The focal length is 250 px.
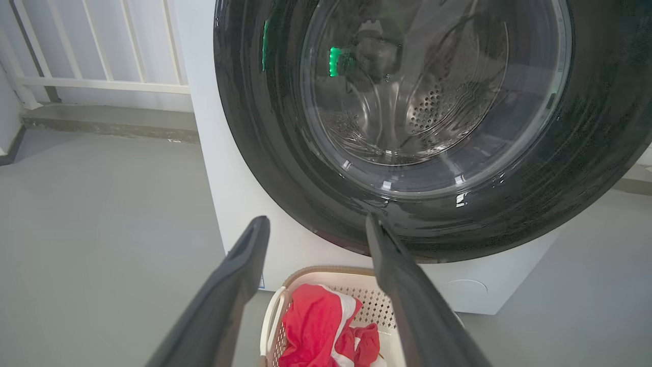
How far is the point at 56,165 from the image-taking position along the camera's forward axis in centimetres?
89.0

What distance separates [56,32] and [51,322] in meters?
1.120

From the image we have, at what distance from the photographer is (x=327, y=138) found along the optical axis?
0.350m

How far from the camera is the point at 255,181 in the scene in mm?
378

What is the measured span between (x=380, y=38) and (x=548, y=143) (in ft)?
0.750

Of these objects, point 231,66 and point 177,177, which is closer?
point 231,66

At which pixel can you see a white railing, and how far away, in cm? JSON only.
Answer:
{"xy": [102, 82], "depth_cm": 103.6}

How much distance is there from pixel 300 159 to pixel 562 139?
1.002 ft

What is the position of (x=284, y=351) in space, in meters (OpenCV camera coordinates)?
(-0.056, 0.248, 0.353)

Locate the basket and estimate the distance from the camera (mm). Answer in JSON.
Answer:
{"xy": [326, 278], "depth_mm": 461}

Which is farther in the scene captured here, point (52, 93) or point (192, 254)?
point (52, 93)

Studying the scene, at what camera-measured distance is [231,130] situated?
312 mm

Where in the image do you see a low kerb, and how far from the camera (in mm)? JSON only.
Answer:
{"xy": [102, 122], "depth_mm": 1055}

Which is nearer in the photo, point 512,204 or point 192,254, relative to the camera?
point 512,204

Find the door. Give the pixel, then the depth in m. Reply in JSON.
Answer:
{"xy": [285, 153], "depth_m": 0.325}

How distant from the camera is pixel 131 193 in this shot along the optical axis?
0.787 meters

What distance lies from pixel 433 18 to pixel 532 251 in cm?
39.2

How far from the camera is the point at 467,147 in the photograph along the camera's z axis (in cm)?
34.9

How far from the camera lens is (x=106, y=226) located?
0.665m

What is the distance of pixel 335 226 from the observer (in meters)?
0.366

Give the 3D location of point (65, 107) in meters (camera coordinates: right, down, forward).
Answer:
(-1.219, -0.326, 1.135)
